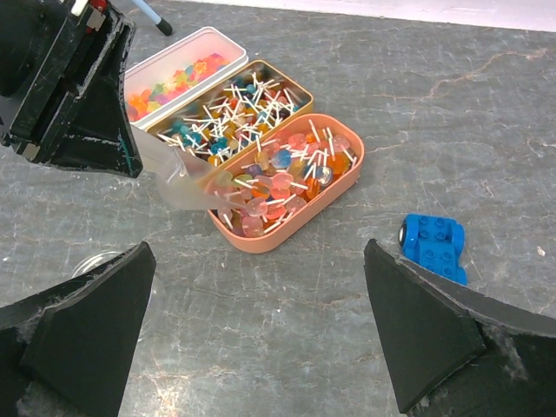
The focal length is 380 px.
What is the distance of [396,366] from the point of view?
11.7cm

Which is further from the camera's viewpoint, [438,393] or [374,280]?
[374,280]

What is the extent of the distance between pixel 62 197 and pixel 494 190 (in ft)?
1.742

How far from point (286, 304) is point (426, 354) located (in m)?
0.298

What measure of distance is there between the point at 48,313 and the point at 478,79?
1.944 ft

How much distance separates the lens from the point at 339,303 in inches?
15.05

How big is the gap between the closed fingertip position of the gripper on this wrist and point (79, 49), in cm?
15.3

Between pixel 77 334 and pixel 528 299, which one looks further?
pixel 528 299

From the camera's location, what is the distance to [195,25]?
65.0cm

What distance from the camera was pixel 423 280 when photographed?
0.102m

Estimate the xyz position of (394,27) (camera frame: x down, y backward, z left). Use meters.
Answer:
(-0.288, -0.604, -0.185)

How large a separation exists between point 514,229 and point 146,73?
50.5cm

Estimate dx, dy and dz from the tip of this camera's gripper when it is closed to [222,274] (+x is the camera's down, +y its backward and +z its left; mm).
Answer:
(55, -257, 52)

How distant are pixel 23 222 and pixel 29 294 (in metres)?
0.103

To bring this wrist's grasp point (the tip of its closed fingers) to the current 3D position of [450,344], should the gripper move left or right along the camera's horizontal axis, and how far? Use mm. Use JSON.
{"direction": "right", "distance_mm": 46}

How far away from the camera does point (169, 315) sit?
0.387 meters

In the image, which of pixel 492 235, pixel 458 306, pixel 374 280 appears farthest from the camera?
pixel 492 235

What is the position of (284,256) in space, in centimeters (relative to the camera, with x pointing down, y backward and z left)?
(5.3, -41.2, -0.7)

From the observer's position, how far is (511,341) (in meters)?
0.064

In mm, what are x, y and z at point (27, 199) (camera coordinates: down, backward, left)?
(-12, -479, 332)

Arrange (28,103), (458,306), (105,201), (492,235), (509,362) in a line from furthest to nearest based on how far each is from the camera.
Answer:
(105,201) → (492,235) → (28,103) → (458,306) → (509,362)

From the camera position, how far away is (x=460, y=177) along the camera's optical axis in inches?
17.70

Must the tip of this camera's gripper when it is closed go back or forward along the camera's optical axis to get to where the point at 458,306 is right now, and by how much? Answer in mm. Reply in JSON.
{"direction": "back", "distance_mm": 65}

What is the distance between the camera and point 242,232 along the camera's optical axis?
1.306 ft

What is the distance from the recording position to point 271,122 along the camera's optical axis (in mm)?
487

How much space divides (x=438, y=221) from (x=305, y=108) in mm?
200

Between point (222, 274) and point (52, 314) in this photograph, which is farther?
point (222, 274)
